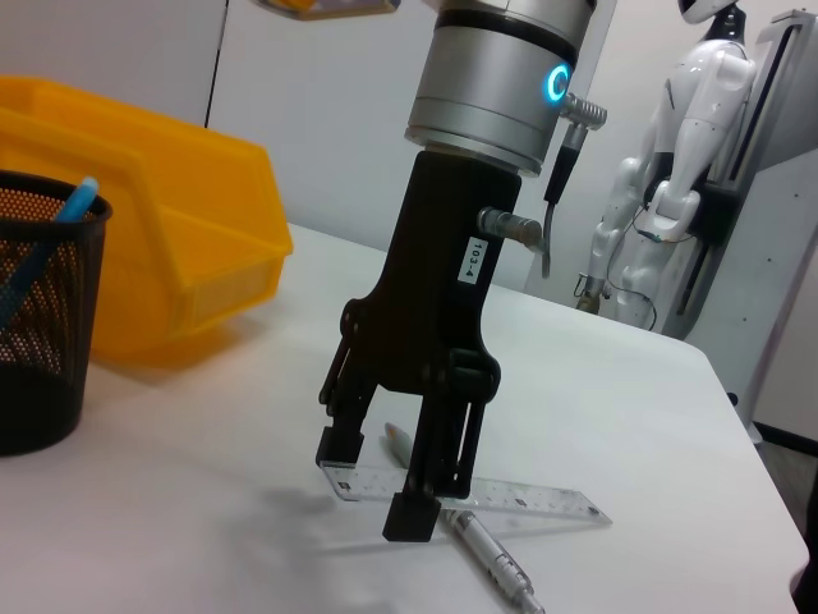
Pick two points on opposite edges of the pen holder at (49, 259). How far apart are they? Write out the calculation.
Actual size ≈ 12.0 cm
Opposite edges: (55, 181), (55, 441)
Size in the image = 441 - 181 = 260 px
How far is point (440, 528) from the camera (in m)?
0.362
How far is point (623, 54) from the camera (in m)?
2.359
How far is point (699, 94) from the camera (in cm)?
177.0
